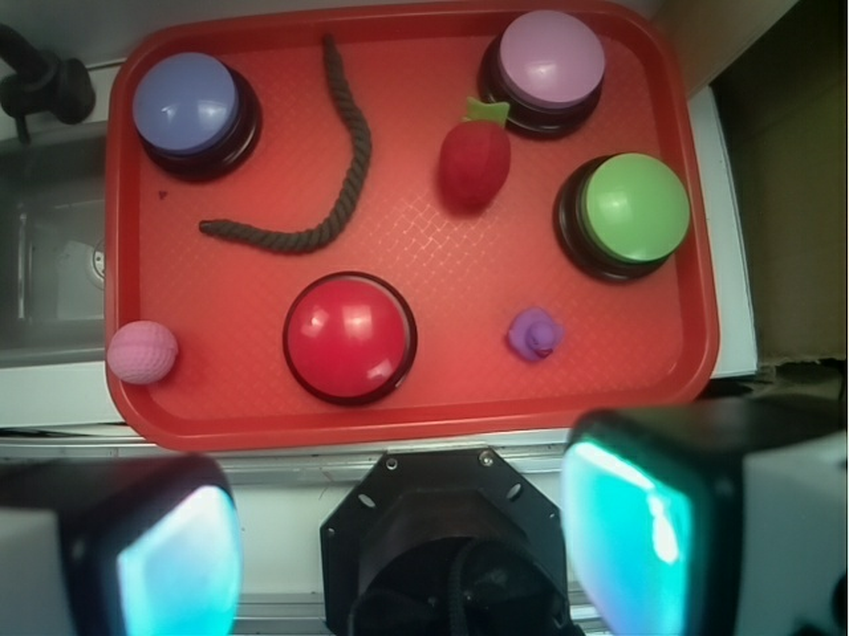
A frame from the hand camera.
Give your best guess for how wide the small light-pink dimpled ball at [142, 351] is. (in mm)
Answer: 41 millimetres
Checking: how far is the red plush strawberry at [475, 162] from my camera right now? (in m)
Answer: 0.260 metres
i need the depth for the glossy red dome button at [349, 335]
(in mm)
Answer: 250 millimetres
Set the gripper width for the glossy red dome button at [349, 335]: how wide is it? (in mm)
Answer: 79 millimetres
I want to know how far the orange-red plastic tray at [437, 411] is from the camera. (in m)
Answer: 0.278 metres
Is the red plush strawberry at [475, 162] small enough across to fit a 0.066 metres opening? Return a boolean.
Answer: true
